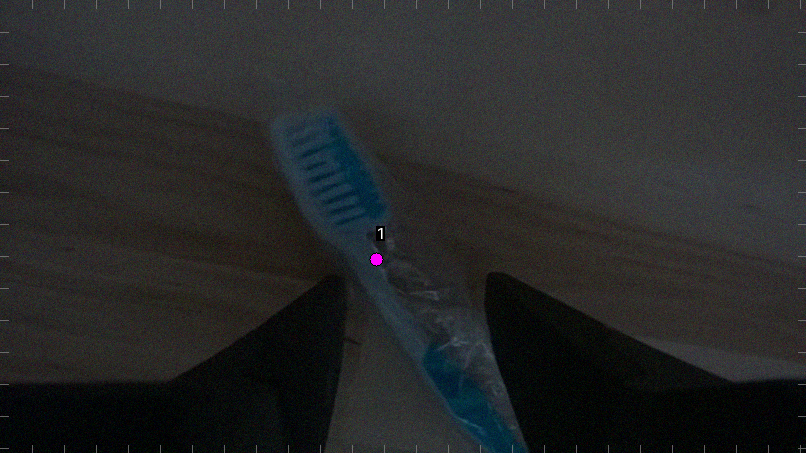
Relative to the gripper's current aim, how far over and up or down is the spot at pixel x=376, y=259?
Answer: 1.1 cm to the left and 1.1 cm up
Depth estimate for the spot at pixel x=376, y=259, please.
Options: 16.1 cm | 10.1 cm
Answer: 10.1 cm
